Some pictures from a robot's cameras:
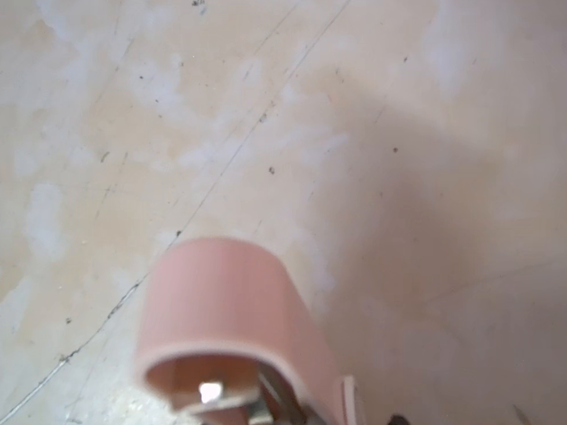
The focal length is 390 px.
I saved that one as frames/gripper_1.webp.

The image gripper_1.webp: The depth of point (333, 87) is 4.6 inches.
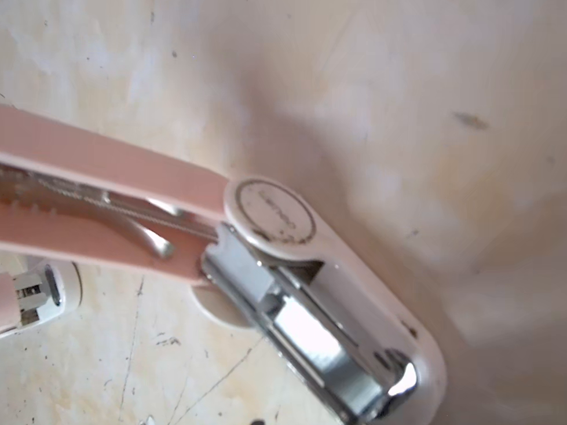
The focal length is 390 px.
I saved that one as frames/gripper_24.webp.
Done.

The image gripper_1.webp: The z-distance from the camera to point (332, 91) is 4.6 inches.
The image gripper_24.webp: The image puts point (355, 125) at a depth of 3.5 inches.
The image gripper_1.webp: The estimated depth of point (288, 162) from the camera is 4.7 inches.
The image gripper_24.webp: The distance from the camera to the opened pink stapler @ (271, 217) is 3.4 inches.
